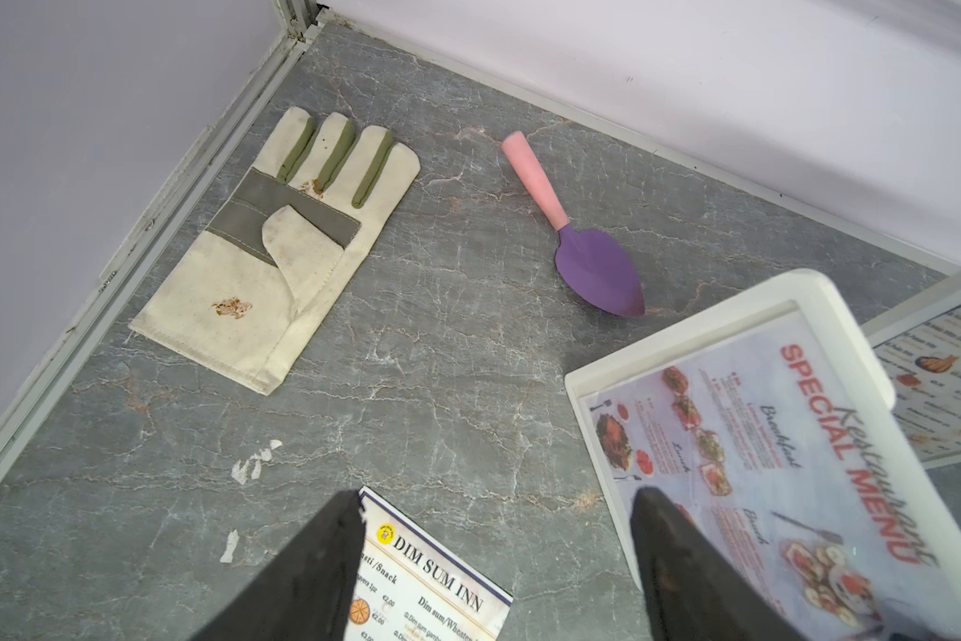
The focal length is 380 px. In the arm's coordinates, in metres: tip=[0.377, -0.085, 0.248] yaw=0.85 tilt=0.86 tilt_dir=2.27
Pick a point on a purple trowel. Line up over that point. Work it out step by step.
Purple trowel: at (595, 267)
Going straight down, the gripper lands at: (441, 474)
Offset right in the picture ≈ 0.145 m
Offset up in the picture ≈ 0.177 m
Picture right, in the arm's axes = (cos(yaw), sin(yaw)) = (cos(0.85), sin(0.85)) = (0.660, 0.751)
Picture up, in the arm's axes = (-sin(yaw), cos(yaw)) = (-0.751, 0.660)
Move = offset right × picture right + offset up × picture up = 0.145 × (0.660, 0.751) + 0.177 × (-0.751, 0.660) = (-0.037, 0.226) m
Target = tip + move = (0.377, -0.085) + (-0.037, 0.226) = (0.340, 0.141) m
Distance to move = √((-0.037)² + 0.226²) = 0.229 m
Lined up before moving (within 0.02 m)? 0.229 ≥ 0.02, so no
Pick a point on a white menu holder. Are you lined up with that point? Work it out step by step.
White menu holder: at (750, 314)
Going straight down, the gripper lands at: (441, 474)
Offset right in the picture ≈ 0.163 m
Offset up in the picture ≈ 0.082 m
Picture right, in the arm's axes = (cos(yaw), sin(yaw)) = (cos(0.85), sin(0.85)) = (0.660, 0.751)
Picture up, in the arm's axes = (-sin(yaw), cos(yaw)) = (-0.751, 0.660)
Move = offset right × picture right + offset up × picture up = 0.163 × (0.660, 0.751) + 0.082 × (-0.751, 0.660) = (0.046, 0.177) m
Target = tip + move = (0.377, -0.085) + (0.046, 0.177) = (0.423, 0.092) m
Distance to move = √(0.046² + 0.177²) = 0.183 m
Lined up (within 0.02 m)? 0.183 ≥ 0.02, so no
